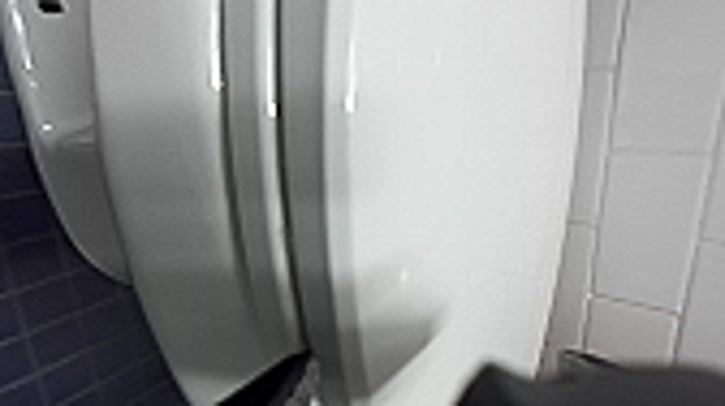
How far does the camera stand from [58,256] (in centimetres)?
44.7

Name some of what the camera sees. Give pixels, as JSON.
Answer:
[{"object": "lid", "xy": [455, 196]}]

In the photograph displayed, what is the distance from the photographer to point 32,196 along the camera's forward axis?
1.385 feet

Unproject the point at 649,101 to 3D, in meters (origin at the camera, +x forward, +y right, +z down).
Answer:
(0.396, 0.300, -0.115)

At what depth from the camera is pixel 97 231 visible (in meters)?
0.427

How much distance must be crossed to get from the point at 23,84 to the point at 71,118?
0.048 m

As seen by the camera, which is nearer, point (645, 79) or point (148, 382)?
point (645, 79)

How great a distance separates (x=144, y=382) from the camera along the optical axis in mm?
545

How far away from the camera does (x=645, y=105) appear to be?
1.307 feet

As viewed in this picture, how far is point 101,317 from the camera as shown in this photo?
0.492m

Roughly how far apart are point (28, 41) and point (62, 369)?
37.0 cm

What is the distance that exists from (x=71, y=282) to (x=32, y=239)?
66 mm

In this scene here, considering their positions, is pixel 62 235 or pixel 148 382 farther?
pixel 148 382

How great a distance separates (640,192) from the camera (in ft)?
1.372

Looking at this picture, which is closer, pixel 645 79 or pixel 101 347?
pixel 645 79

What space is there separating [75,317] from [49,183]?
16.8cm

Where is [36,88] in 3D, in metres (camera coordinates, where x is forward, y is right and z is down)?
(0.395, -0.329, -0.129)

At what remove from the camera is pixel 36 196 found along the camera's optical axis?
426 mm
